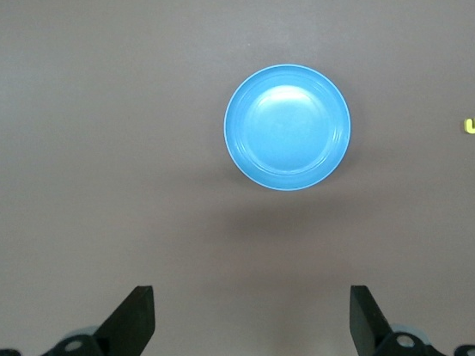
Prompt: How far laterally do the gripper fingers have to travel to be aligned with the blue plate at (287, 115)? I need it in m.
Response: Right 0.031 metres.

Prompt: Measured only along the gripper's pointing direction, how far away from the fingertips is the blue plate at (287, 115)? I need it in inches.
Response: About 15.0 inches.

